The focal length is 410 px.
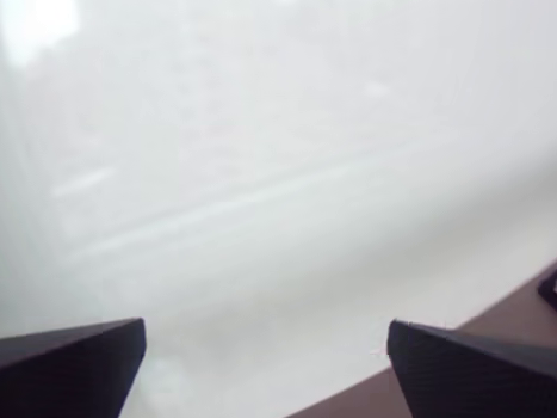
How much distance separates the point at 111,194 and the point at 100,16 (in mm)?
185

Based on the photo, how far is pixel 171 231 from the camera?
1.485ft

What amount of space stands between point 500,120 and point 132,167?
0.576 meters

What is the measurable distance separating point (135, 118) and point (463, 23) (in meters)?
0.462

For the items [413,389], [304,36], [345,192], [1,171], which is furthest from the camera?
[345,192]

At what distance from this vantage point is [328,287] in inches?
23.08

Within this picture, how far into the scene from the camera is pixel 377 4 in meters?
0.447

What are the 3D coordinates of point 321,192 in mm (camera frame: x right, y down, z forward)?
(54, -20, 517)

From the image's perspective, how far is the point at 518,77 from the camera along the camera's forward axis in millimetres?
599

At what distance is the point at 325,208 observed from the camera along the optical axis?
0.528 m

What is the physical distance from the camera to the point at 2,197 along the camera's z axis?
359 mm

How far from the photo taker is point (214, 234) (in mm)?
477

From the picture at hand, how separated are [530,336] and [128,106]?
620 millimetres

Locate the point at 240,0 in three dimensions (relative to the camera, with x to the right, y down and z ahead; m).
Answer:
(-0.038, -0.216, 0.387)

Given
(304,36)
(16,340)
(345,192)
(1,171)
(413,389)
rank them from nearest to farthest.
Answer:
1. (16,340)
2. (413,389)
3. (1,171)
4. (304,36)
5. (345,192)

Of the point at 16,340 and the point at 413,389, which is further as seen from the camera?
the point at 413,389

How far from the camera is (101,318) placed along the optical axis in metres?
0.453

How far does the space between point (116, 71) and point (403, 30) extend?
34.9cm

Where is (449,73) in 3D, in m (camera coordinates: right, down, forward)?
(0.244, -0.194, 0.531)

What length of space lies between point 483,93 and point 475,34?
0.098 m

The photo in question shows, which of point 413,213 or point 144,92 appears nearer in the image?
point 144,92

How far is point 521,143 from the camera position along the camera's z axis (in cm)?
66.6
